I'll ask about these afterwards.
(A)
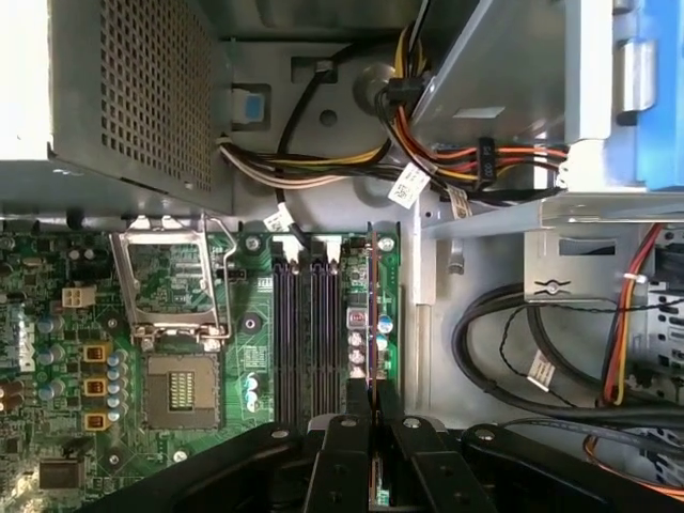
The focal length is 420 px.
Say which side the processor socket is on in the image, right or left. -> left
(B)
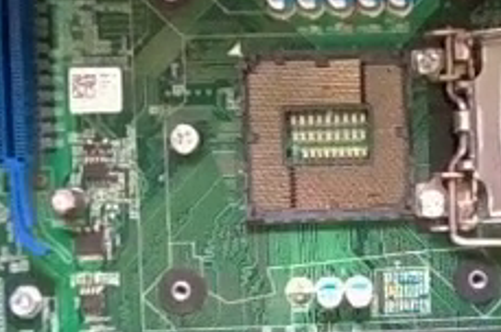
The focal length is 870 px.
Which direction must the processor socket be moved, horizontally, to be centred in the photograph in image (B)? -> left
